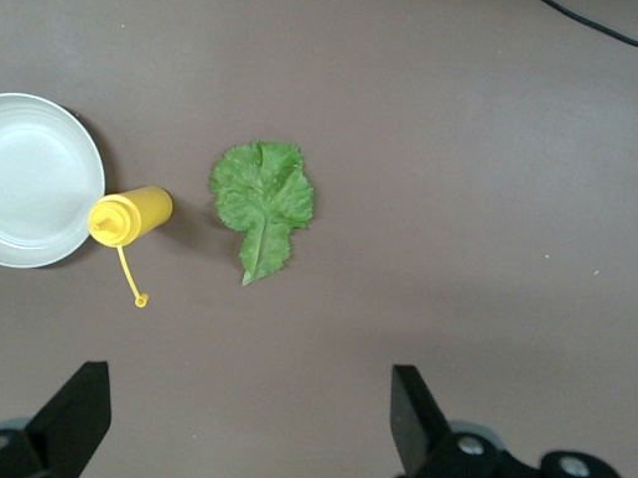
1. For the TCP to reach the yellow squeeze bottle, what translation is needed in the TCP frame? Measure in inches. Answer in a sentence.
Measured from the fingertips in the gripper frame, the yellow squeeze bottle lies 5.1 inches to the left, 0.6 inches up and 10.4 inches forward.
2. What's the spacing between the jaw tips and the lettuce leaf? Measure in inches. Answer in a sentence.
The lettuce leaf lies roughly 15.7 inches from the fingertips.
